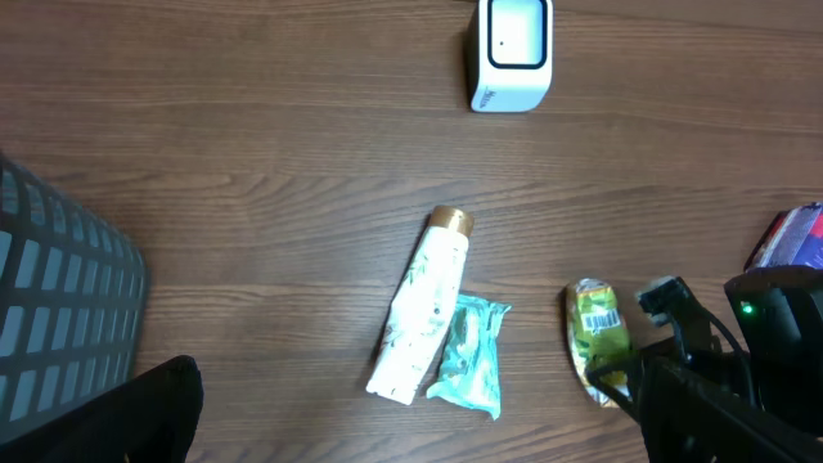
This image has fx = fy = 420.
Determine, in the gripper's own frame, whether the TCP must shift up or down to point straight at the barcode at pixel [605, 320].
Down

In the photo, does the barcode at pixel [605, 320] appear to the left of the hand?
No

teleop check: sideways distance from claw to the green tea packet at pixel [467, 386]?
5.4 cm to the right

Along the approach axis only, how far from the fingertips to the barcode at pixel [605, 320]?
28.4 cm

